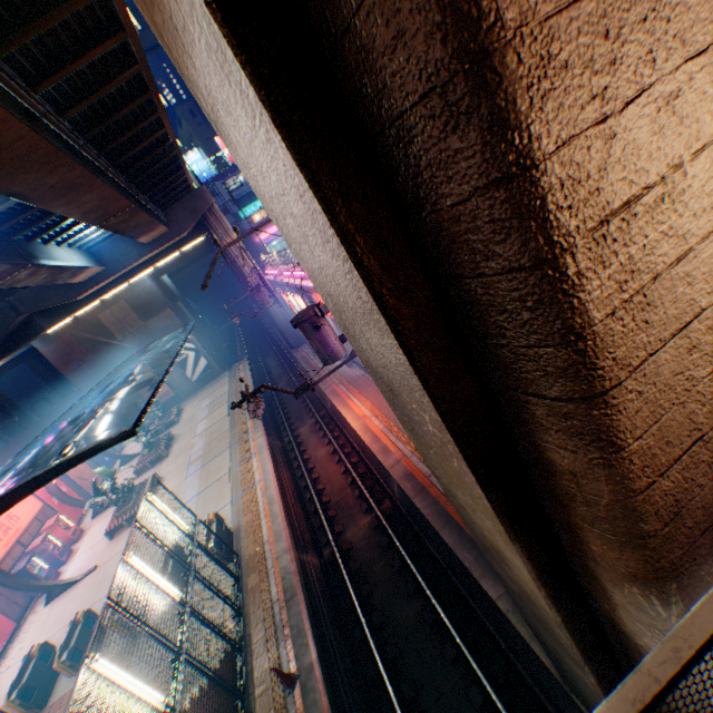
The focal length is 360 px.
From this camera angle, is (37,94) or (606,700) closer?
(606,700)

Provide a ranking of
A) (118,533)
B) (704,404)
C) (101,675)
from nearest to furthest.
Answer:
(704,404) → (101,675) → (118,533)

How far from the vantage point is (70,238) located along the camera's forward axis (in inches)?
834

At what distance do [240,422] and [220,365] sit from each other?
1747 cm

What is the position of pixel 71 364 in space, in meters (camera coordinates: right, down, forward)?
(-28.99, 0.85, 36.31)

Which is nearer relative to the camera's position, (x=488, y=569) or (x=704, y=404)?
(x=704, y=404)

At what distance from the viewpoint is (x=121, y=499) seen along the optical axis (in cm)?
2375

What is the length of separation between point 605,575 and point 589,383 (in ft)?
6.58

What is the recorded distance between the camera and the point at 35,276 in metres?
18.7

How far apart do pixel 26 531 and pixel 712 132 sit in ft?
104

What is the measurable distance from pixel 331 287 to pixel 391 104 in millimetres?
1479

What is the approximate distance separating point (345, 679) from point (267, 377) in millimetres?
27116

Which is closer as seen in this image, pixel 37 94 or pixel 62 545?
pixel 37 94

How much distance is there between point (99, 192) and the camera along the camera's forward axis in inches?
534

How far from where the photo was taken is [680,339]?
1910 millimetres

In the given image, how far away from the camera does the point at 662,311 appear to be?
5.95 ft

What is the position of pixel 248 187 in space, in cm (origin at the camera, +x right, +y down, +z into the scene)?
(-1756, -2756, 5822)

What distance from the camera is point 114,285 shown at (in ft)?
93.9

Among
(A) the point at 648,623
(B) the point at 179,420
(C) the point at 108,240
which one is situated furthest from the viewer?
(B) the point at 179,420

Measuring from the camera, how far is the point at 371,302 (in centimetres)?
217

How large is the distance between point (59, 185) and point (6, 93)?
3.57 meters

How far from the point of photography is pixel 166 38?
2449mm

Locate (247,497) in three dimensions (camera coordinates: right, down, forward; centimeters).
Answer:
(-527, 683, 1728)
